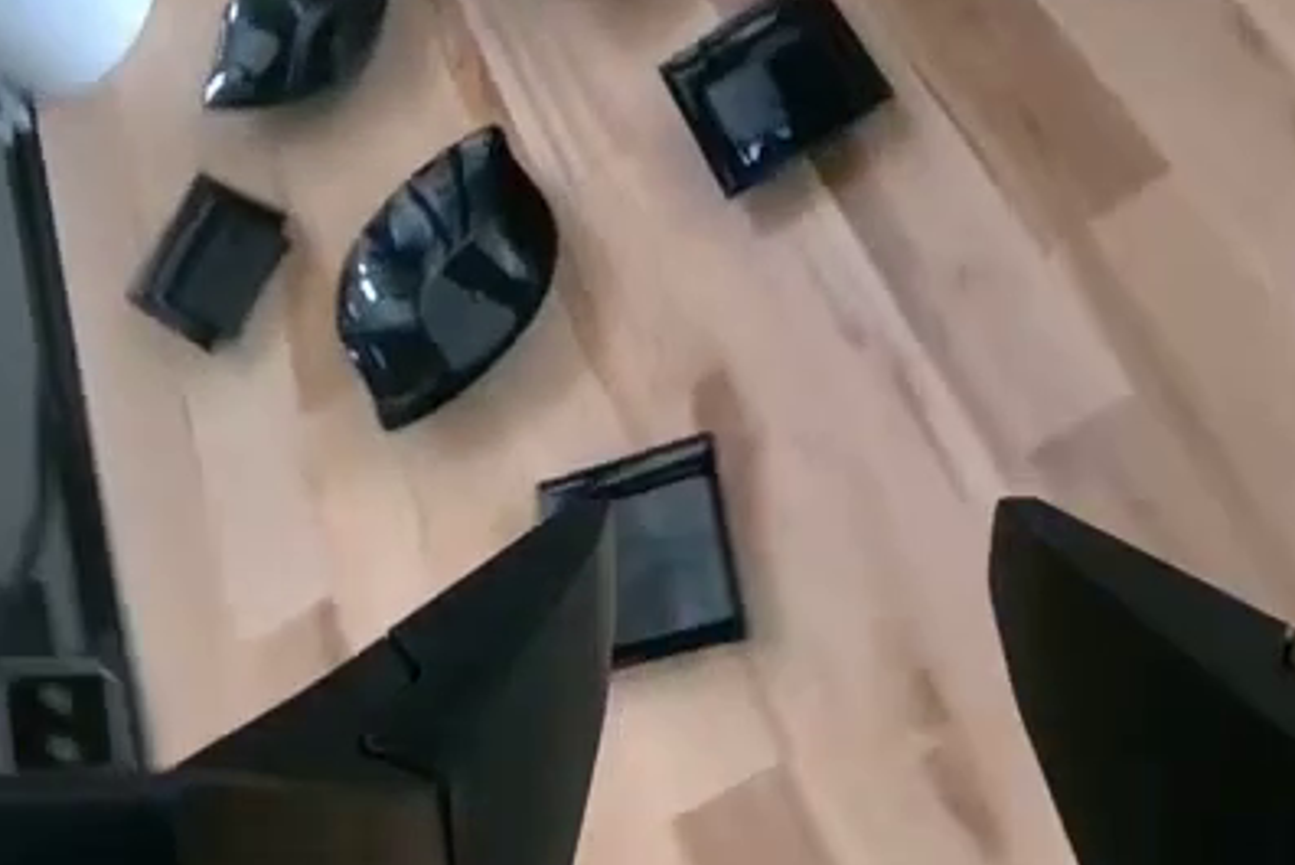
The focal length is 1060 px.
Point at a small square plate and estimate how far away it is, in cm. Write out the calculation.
Pixel: (657, 553)
Endpoints: (623, 459), (669, 653)
Apparent size = sqrt((669 - 623)^2 + (653 - 459)^2) = 199 px
Physical size: about 6.2 cm
Distance from the camera = focal length * physical size / apparent size = 1060 * 6.2 / 199 = 33.0 cm
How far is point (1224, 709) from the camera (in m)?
0.066
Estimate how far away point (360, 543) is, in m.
0.377
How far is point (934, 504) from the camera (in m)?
0.304
